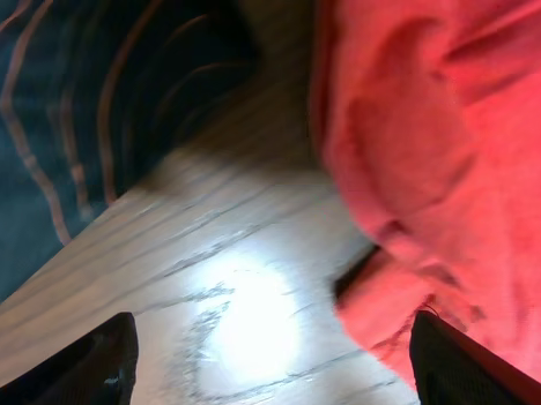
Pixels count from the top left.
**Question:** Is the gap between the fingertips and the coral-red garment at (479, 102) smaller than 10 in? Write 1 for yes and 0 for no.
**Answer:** 1

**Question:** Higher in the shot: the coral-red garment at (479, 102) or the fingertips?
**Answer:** the coral-red garment at (479, 102)

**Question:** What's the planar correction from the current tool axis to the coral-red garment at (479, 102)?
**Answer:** 2.8 in right, then 2.0 in up

